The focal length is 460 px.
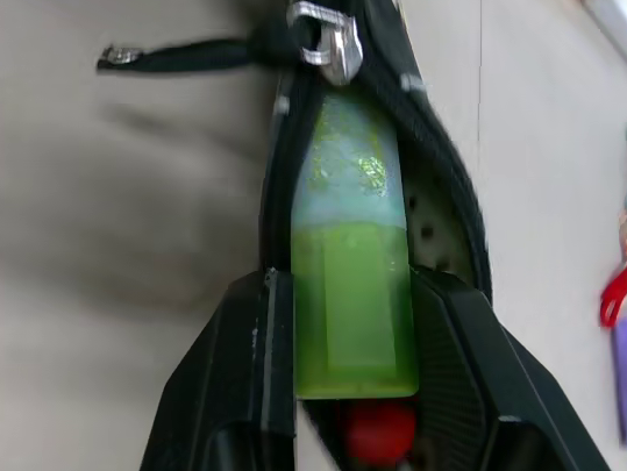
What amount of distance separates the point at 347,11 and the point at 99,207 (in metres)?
0.093

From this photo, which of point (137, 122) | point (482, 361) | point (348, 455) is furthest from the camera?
point (137, 122)

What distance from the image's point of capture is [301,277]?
91 millimetres

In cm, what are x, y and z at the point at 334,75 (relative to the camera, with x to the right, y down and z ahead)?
(0.5, -3.5, 10.1)

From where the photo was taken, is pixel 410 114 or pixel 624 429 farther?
pixel 624 429

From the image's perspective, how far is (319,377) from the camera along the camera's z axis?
0.084m

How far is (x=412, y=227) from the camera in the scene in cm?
10.9

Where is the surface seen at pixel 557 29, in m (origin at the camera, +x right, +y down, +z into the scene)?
(0.231, -0.195, 0.438)

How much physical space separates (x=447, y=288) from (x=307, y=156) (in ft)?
0.133

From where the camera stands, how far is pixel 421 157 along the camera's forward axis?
0.106 metres

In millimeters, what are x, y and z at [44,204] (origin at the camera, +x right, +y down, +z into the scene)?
(-79, -9, 131)

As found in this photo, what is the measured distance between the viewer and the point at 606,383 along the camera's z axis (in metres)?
0.415

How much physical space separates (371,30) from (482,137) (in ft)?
0.764

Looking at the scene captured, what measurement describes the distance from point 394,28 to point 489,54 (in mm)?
261

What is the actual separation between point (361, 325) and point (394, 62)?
60mm

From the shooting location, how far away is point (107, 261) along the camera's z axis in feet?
0.462

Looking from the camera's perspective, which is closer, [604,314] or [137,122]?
[137,122]

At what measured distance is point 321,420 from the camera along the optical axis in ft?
0.308

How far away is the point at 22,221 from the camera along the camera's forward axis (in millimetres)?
126

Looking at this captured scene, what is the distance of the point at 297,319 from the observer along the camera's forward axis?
89 millimetres

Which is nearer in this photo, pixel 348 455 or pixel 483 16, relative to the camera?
pixel 348 455

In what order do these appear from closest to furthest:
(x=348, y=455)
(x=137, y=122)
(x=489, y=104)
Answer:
(x=348, y=455) < (x=137, y=122) < (x=489, y=104)
